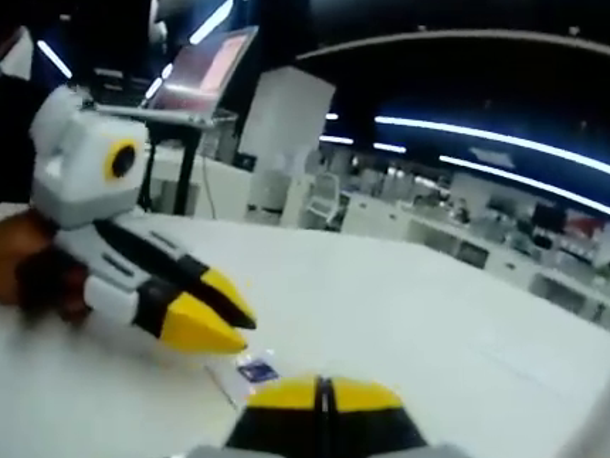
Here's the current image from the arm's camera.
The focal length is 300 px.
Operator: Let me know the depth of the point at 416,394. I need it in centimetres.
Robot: 19.1 centimetres
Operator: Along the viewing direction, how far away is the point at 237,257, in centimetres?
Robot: 40.2 centimetres
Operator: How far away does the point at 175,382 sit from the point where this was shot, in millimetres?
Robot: 153 millimetres
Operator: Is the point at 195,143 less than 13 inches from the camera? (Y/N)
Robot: N
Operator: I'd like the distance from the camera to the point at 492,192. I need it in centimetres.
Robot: 441.3 centimetres
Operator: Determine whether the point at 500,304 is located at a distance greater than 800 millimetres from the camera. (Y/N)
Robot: N
